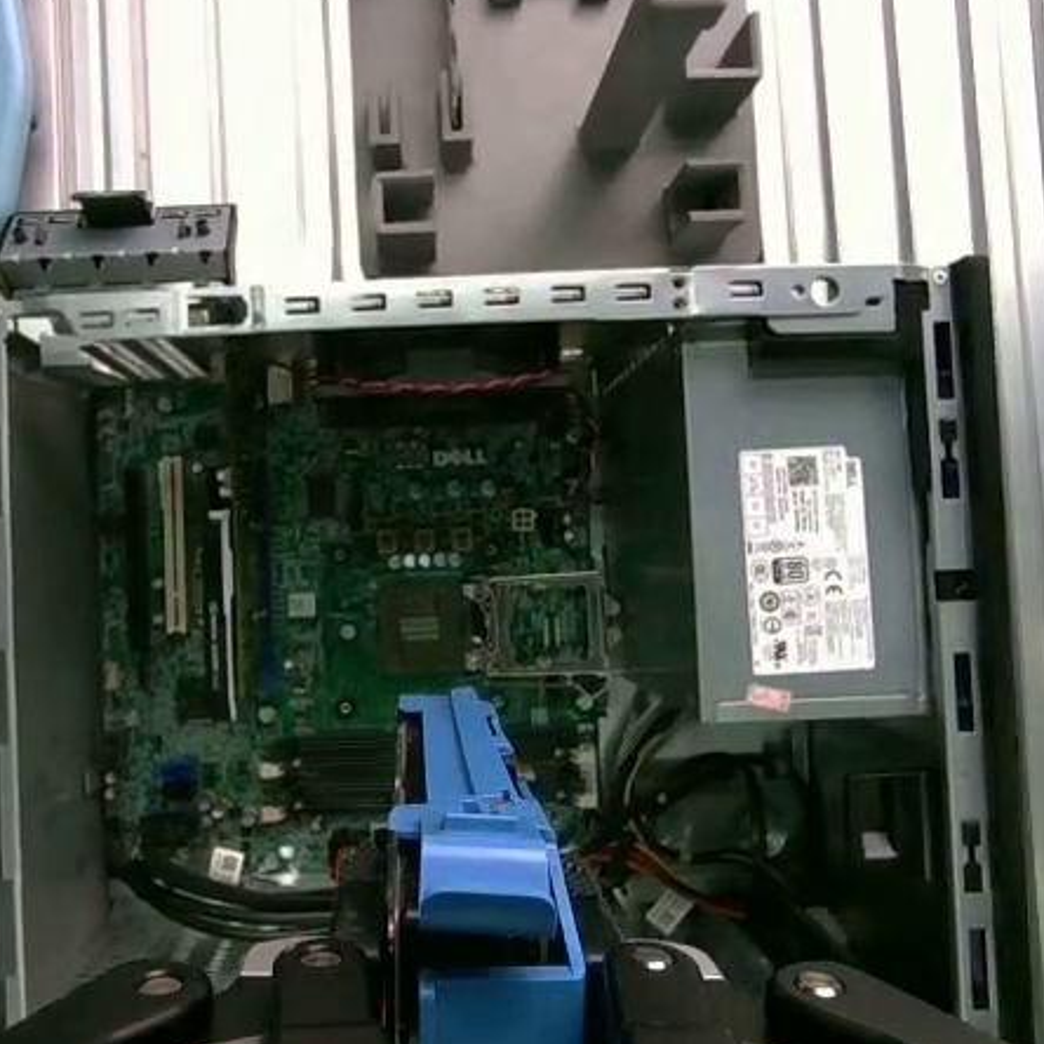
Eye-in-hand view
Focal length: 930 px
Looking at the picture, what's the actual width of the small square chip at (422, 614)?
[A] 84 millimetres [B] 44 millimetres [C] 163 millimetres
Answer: B
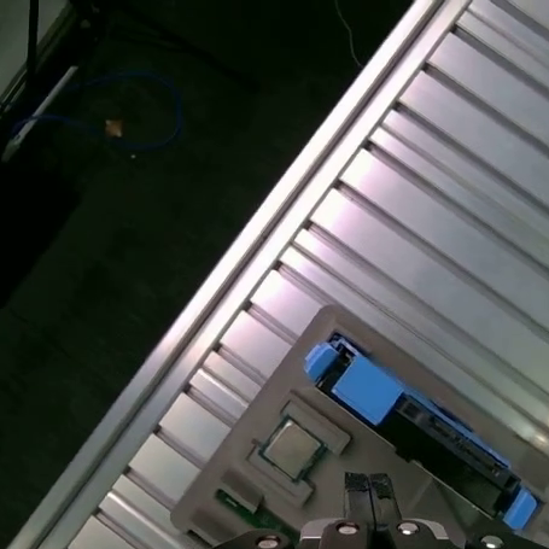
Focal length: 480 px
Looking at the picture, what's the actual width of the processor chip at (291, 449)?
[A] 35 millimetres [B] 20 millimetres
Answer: A
